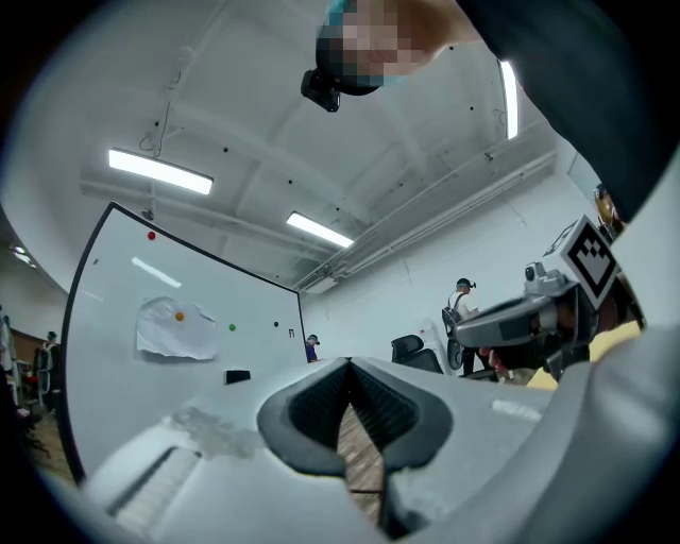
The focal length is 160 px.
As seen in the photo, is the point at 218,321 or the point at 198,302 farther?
the point at 218,321

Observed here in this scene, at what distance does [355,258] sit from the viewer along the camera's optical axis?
3856mm

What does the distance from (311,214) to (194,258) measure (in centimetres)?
278.3

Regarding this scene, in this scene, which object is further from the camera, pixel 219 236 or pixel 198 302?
pixel 219 236

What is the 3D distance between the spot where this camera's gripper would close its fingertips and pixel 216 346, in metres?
0.672

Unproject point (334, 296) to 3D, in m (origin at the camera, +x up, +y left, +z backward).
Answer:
(-0.615, 0.245, -4.439)

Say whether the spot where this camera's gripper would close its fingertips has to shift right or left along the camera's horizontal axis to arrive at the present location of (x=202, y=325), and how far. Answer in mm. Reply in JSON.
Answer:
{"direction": "left", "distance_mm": 542}

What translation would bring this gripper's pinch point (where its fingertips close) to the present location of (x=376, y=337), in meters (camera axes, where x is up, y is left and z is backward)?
(-1.331, -0.738, -3.274)

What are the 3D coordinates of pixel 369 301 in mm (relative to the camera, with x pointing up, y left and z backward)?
(-621, -620, -3728)

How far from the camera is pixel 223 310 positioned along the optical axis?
600mm

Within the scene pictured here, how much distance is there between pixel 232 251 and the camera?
3.147 meters

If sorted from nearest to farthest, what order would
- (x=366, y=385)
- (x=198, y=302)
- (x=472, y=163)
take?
(x=366, y=385) → (x=198, y=302) → (x=472, y=163)

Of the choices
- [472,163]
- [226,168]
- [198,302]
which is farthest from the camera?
[472,163]

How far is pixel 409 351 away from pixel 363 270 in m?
2.881

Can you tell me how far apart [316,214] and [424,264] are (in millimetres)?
2456

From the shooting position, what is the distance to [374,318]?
3538 millimetres

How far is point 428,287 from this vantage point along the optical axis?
2973mm

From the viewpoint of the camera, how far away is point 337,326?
13.548ft

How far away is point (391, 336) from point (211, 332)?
3.266m

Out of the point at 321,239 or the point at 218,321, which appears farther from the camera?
the point at 321,239

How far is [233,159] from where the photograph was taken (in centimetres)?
172.9

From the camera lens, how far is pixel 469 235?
8.756 feet

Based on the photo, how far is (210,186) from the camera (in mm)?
1234

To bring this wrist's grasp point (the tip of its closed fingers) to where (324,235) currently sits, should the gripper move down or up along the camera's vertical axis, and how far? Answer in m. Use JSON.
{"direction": "up", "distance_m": 0.668}

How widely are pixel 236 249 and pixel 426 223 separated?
13.092 ft

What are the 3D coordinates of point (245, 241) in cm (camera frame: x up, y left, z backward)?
(70.3, 204.1, -304.5)

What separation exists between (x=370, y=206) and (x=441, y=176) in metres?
1.708
